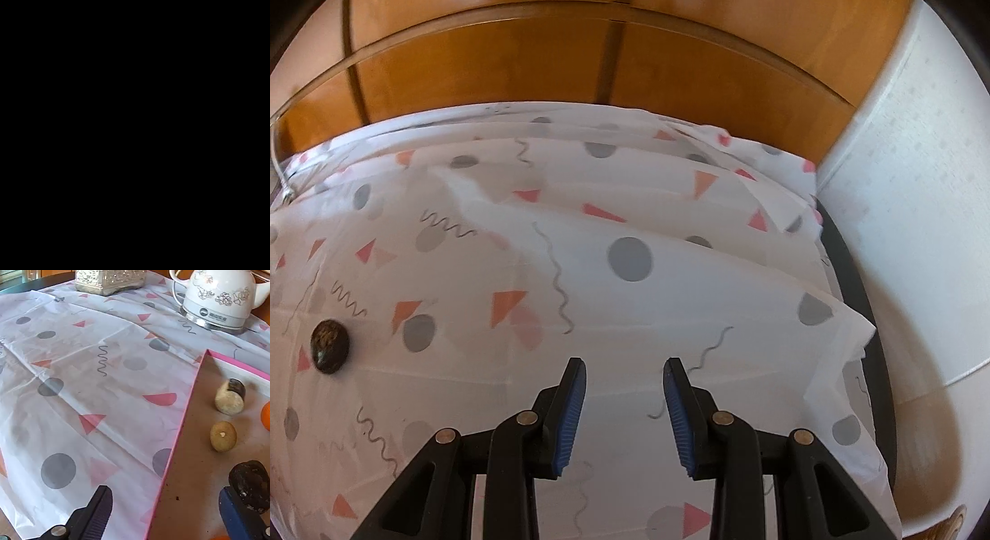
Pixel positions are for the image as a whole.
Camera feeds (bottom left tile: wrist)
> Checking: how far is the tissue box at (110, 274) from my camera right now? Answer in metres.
Around 0.385m.
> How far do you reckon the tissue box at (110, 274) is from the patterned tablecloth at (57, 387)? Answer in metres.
Around 0.378m.
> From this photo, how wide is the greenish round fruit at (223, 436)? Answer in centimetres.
Around 2.5cm.
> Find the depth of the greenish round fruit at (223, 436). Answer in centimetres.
Around 18.3cm.
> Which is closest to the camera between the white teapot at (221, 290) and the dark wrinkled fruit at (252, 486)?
The dark wrinkled fruit.
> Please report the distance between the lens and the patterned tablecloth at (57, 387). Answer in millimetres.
Around 205mm.
